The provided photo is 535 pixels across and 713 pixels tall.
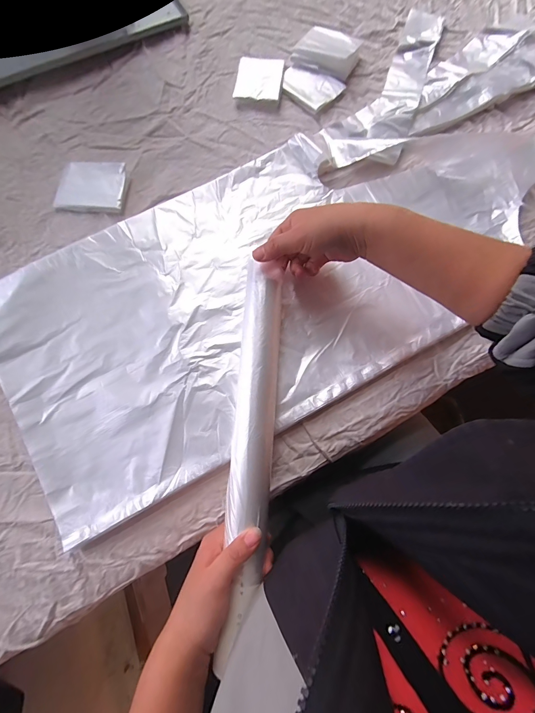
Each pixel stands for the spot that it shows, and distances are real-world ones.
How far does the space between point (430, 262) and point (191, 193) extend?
0.970ft

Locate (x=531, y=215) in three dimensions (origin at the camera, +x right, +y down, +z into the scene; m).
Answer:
(0.331, -0.177, 0.400)

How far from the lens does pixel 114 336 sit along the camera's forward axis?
1.199 feet

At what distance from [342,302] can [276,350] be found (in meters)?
0.104

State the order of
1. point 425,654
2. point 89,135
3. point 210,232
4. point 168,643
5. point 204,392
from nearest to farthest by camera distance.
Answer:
point 425,654 → point 168,643 → point 204,392 → point 210,232 → point 89,135

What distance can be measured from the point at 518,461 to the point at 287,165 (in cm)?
40.1

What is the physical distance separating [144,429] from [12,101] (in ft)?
1.621

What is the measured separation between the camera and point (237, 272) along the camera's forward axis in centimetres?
38.2

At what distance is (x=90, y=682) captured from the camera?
57.2 cm

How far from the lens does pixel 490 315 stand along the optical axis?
266 mm

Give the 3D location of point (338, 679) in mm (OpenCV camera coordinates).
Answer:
(28, 130, 128)

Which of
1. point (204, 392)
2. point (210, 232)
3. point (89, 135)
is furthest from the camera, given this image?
point (89, 135)

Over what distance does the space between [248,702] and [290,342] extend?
0.936ft

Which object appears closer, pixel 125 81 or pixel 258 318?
pixel 258 318

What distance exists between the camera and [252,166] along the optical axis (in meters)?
0.410

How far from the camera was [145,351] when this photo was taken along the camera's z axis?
1.180ft

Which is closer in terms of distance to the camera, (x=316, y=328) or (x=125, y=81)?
(x=316, y=328)

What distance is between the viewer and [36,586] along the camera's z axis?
0.316m

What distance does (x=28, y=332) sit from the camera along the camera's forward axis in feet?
1.183

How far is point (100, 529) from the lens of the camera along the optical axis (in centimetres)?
31.3

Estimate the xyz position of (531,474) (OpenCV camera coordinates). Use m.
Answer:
(0.119, 0.053, 0.144)

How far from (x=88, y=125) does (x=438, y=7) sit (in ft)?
1.825

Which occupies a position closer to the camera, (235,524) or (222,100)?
(235,524)
